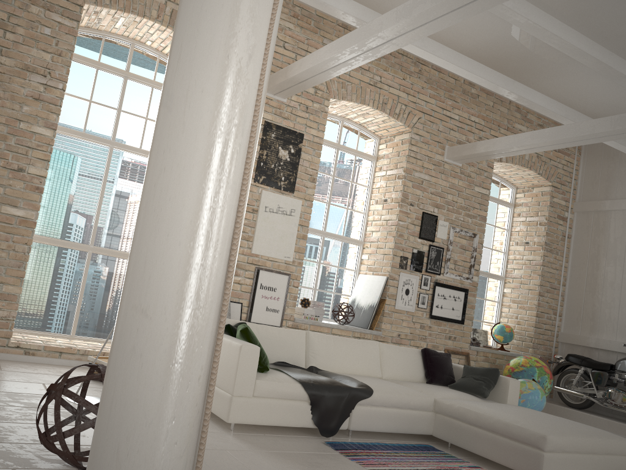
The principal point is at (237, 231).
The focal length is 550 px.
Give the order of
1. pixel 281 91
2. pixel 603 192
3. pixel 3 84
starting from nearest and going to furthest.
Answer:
pixel 3 84 < pixel 281 91 < pixel 603 192

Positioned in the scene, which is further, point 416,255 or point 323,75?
point 416,255

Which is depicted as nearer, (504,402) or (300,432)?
(300,432)

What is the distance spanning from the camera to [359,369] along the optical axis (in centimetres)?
554

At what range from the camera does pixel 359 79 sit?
7.35 m

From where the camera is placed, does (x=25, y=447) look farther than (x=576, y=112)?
No

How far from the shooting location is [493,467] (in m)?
4.51

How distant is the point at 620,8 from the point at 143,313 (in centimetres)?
697

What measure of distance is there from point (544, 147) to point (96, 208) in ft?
18.3

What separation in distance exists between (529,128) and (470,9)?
5.59 meters

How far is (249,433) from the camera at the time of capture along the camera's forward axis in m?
4.20

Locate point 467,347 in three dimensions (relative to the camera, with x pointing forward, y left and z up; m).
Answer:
(8.20, -3.46, -1.73)

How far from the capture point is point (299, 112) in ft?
22.7

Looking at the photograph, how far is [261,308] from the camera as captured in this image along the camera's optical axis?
261 inches

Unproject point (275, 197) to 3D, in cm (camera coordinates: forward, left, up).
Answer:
(670, -46, 43)

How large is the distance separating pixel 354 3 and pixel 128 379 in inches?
219

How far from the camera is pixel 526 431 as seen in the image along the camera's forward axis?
13.9ft

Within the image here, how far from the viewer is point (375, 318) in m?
7.45

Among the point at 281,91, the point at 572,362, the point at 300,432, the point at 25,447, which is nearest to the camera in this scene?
the point at 25,447

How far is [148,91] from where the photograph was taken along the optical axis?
6746mm

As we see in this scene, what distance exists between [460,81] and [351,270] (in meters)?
3.29

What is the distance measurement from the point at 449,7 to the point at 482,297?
6.42 metres

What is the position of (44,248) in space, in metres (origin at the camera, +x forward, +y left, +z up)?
(6.18, 2.19, -0.18)
